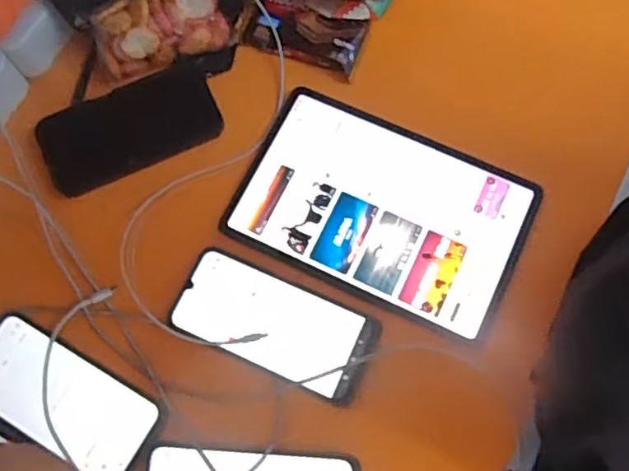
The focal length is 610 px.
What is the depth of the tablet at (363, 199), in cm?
55.3
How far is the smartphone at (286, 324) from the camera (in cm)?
51.9
